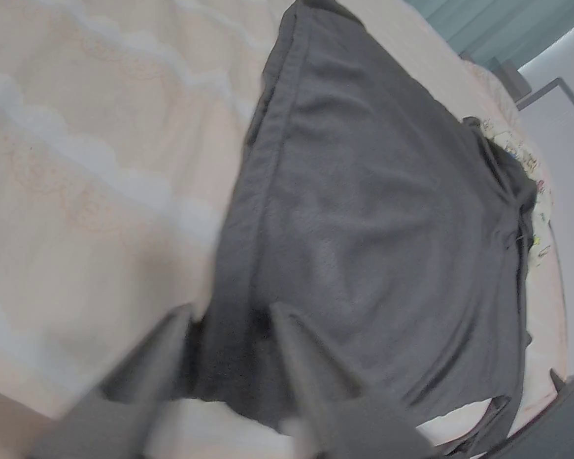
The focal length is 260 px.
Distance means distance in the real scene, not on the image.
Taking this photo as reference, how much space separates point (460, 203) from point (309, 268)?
269mm

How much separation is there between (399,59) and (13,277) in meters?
0.50

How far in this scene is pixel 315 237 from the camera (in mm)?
134

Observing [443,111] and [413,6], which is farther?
[413,6]

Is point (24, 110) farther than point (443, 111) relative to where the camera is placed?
No

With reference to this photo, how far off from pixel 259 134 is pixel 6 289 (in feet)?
0.44

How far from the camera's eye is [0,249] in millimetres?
57

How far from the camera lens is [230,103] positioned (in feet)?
0.43

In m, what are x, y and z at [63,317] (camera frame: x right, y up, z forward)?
(-0.075, -0.036, 0.068)

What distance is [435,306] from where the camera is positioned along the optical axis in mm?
193

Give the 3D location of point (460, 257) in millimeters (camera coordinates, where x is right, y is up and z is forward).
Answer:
(180, -34, 250)

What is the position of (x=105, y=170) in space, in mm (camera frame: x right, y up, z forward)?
(-74, 22, 86)

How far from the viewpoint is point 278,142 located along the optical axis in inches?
5.35

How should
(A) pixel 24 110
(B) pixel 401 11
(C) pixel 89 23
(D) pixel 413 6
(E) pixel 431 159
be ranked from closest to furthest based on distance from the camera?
1. (A) pixel 24 110
2. (C) pixel 89 23
3. (E) pixel 431 159
4. (B) pixel 401 11
5. (D) pixel 413 6

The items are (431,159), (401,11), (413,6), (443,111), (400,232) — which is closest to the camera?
(400,232)

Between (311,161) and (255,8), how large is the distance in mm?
168

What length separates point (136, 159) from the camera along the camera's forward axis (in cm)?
9.4

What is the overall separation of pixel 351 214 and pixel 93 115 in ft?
0.50

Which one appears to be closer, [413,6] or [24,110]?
[24,110]

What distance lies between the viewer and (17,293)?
59 millimetres

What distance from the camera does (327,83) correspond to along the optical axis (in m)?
0.18

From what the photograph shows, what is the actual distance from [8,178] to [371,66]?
308mm

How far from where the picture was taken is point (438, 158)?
282mm
